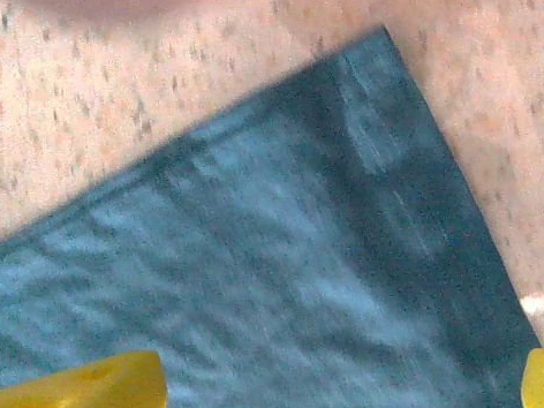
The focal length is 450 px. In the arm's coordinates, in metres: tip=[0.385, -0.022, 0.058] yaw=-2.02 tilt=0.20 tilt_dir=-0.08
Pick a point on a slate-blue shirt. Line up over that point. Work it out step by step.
Slate-blue shirt: at (277, 306)
Spot straight below the gripper: (352, 279)
Error right in the image ≈ -0.023 m
Error up in the image ≈ -0.010 m
Image right, in the arm's axes = (cos(yaw), sin(yaw)) = (cos(-2.02), sin(-2.02)) = (-0.434, -0.901)
Image up, in the arm's axes = (-sin(yaw), cos(yaw)) = (0.901, -0.434)
Move = error right × image right + error up × image up = -0.023 × (-0.434, -0.901) + (-0.010) × (0.901, -0.434) = (0.001, 0.025) m
New position = tip + move = (0.385, -0.022) + (0.001, 0.025) = (0.386, 0.003) m
Distance to move = √(0.001² + 0.025²) = 0.025 m
Lined up to begin with (within 0.02 m)? 0.025 ≥ 0.02, so no
